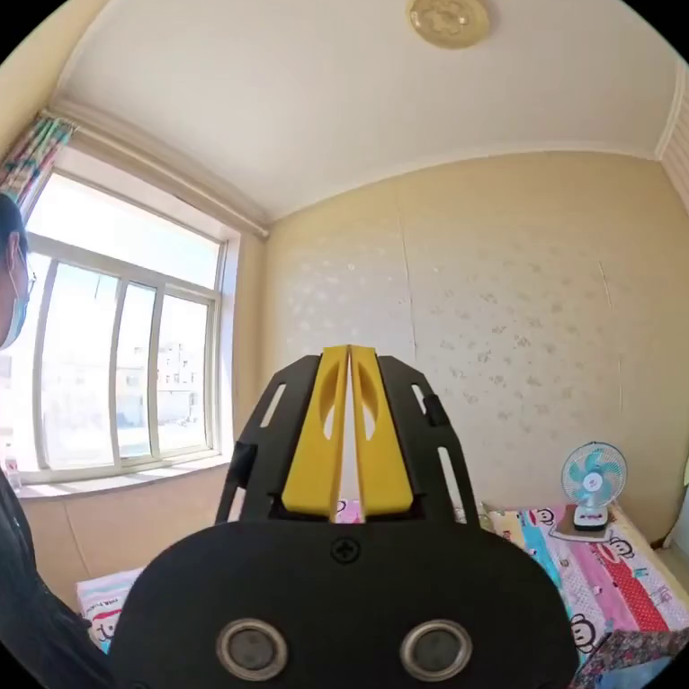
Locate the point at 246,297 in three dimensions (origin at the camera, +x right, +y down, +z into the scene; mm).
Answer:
(-849, -414, 2087)

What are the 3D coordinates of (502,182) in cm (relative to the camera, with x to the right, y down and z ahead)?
(109.5, -113.6, 134.6)

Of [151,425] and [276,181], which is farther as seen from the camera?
[276,181]

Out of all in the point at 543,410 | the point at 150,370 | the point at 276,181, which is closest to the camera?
the point at 543,410

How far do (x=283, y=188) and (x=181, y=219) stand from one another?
3.019ft

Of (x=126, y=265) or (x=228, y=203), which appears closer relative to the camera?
(x=126, y=265)

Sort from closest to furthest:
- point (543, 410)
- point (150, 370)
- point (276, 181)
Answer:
point (543, 410) → point (150, 370) → point (276, 181)

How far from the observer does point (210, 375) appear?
1918 millimetres

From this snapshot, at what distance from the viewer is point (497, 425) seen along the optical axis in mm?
1231

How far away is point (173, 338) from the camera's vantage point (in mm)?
1689

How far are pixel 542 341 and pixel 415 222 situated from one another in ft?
3.698

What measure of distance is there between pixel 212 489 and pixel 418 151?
283.8cm

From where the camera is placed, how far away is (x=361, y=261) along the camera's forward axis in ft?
5.809

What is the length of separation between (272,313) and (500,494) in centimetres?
212.6

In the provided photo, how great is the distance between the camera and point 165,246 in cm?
168.0

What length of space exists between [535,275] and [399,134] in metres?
1.284

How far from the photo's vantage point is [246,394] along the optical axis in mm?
1970

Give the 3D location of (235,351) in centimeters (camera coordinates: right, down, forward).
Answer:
(-88.6, 5.1, 193.6)

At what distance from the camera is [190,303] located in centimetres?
186.4

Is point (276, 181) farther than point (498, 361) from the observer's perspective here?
Yes

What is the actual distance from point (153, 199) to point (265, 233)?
1091 mm

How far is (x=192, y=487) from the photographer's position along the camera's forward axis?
52.24 inches

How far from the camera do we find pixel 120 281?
1.302m
